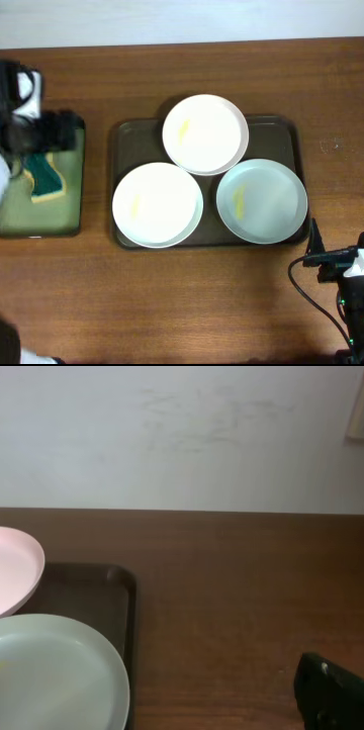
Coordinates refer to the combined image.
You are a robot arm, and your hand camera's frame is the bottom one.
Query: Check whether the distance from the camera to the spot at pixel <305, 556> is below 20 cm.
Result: No
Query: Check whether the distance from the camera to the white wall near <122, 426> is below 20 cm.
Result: No
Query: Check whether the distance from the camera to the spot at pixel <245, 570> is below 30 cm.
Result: No
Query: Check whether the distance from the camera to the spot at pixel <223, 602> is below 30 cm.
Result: No
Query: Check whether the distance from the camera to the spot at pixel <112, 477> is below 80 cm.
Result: Yes
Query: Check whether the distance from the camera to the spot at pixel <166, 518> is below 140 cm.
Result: Yes
